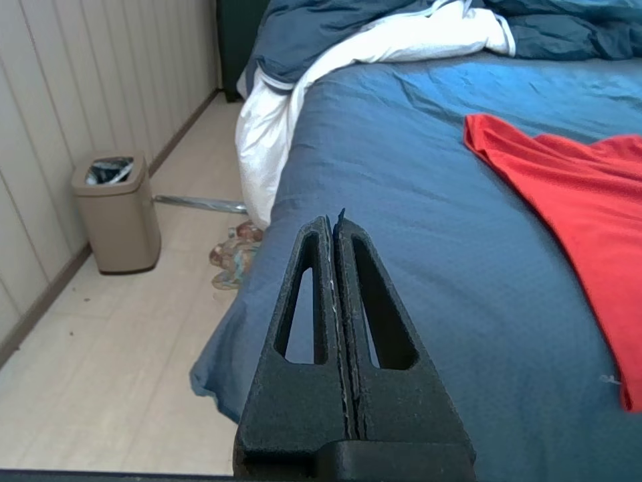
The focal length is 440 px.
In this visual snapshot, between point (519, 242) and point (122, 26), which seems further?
point (122, 26)

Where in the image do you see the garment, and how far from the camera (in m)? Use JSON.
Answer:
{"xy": [612, 221], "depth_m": 0.484}

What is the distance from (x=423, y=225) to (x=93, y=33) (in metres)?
1.20

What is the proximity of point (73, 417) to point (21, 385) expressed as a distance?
169 mm

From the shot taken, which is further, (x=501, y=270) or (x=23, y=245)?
(x=23, y=245)

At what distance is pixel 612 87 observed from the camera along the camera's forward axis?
2.962 ft

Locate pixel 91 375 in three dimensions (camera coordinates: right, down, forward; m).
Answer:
(-0.532, 0.312, 0.972)

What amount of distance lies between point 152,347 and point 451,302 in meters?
0.85

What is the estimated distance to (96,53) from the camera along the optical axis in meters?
1.23

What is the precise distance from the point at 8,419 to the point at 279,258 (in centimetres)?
84.3

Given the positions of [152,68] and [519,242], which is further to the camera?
[152,68]

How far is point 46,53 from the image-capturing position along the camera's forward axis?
3.377 feet

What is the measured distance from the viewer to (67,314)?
43.45 inches

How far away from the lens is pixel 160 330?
3.576 feet

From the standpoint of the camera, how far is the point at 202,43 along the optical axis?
79.27 inches

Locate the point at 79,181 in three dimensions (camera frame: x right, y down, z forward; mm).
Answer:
(-629, -156, 1095)

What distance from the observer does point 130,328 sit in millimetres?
1085

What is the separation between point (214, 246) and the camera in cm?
135.3
